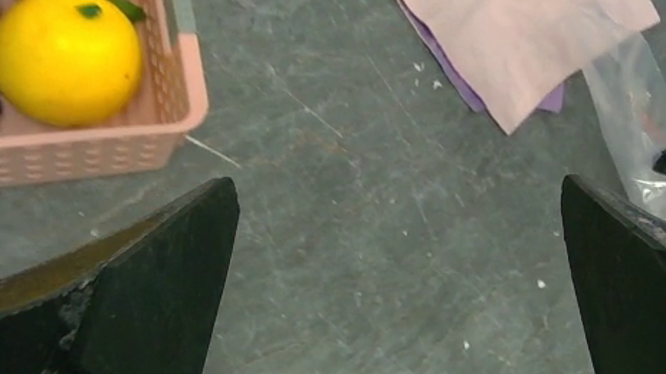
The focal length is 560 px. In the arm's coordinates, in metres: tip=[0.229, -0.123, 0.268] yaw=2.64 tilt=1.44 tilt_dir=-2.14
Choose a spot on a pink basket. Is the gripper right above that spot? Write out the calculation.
Pink basket: pixel (29, 151)
Spot straight below the gripper: (205, 337)
Gap right in the image ≈ -0.115 m
Gap up in the image ≈ 0.074 m
Image right, in the arm's axes = (cos(yaw), sin(yaw)) = (cos(2.64), sin(2.64)) = (-0.877, 0.481)
Image up, in the arm's axes = (-sin(yaw), cos(yaw)) = (-0.481, -0.877)
Move = gap right × image right + gap up × image up = -0.115 × (-0.877, 0.481) + 0.074 × (-0.481, -0.877) = (0.065, -0.120) m
New position = tip + move = (0.229, -0.123) + (0.065, -0.120) = (0.294, -0.243) m
Length of the move = √(0.065² + (-0.120)²) = 0.136 m
Lined up (within 0.02 m)? 0.136 ≥ 0.02, so no
